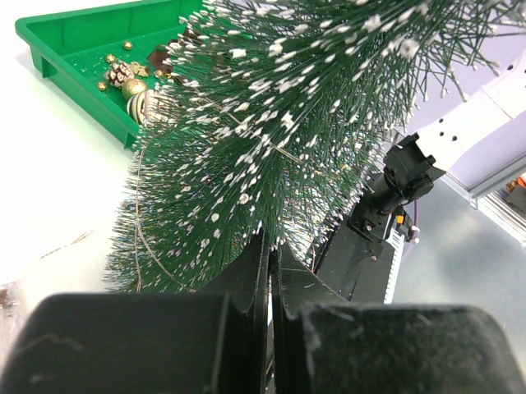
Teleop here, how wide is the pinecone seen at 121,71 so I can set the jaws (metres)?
~0.037 metres
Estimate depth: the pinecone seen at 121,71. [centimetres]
~46.4 centimetres
